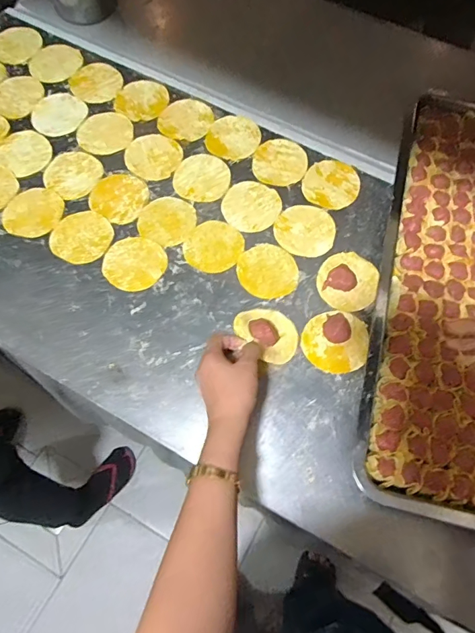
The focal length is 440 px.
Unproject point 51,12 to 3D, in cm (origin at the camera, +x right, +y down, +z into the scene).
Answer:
(-33.1, -54.1, 79.2)

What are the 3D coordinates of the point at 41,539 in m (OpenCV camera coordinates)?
(-0.518, 0.590, 1.169)

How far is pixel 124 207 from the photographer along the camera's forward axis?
0.629 meters

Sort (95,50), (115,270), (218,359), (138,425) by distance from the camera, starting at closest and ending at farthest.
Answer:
(218,359), (138,425), (115,270), (95,50)

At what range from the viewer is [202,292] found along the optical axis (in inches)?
23.01

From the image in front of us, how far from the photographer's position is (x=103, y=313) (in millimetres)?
568

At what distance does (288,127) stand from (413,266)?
307 mm

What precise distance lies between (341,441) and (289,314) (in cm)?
16.9

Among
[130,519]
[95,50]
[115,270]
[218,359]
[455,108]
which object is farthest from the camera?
[130,519]

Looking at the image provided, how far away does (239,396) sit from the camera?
44.6 centimetres

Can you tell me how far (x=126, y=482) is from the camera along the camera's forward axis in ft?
4.091

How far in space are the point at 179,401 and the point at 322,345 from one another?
188 millimetres

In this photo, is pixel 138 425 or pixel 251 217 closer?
pixel 138 425

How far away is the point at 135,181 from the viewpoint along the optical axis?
2.120 feet

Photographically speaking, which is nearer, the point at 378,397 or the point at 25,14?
the point at 378,397

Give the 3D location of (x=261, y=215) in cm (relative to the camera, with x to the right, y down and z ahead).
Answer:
(3.4, -14.3, 62.9)

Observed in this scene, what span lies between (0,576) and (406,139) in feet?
4.484

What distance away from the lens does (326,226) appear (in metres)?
0.621

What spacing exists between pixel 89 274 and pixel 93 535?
894mm

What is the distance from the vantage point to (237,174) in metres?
0.658

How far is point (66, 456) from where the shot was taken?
1.156 m

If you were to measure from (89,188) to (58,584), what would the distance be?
104.0cm

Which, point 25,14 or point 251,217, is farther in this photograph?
point 25,14
